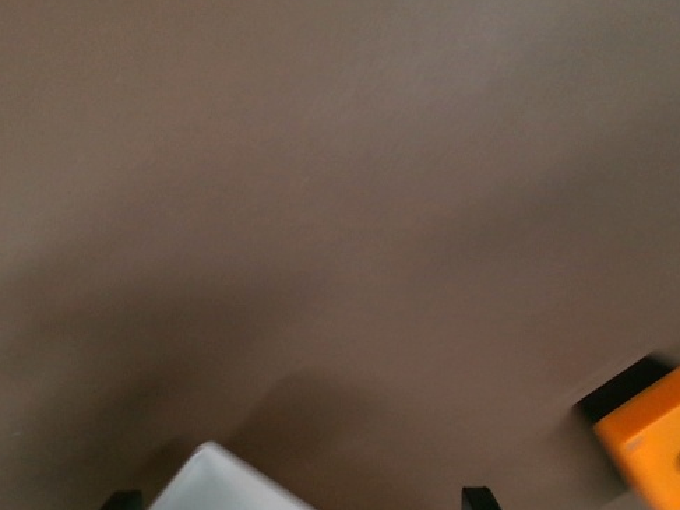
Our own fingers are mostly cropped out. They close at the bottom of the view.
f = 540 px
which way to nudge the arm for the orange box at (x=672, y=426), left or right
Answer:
right
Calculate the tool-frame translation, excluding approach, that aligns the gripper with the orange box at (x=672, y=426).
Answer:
229 mm to the right / 44 mm down
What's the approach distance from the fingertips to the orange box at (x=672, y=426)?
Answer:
178 mm
